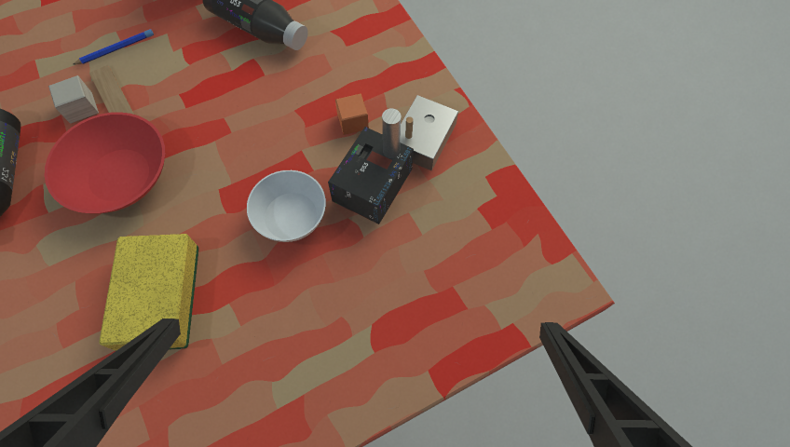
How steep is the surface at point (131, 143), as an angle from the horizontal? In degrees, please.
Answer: about 36 degrees
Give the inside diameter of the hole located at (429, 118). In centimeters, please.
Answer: about 1.2 cm
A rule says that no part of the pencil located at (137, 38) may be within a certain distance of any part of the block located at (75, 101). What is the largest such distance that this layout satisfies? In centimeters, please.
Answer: about 4.5 cm
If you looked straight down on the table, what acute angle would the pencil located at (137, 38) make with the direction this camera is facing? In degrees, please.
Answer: about 58 degrees
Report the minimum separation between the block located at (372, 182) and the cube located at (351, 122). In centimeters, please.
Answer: about 2.4 cm
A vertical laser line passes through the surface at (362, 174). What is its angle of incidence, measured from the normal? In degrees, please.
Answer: about 0 degrees
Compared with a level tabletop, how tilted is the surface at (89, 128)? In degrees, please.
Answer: about 61 degrees
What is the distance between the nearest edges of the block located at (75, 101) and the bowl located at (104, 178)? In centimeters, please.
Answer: about 3.2 cm
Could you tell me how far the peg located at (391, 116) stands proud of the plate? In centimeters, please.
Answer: about 6.0 cm
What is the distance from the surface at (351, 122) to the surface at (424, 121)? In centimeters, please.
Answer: about 7.9 cm
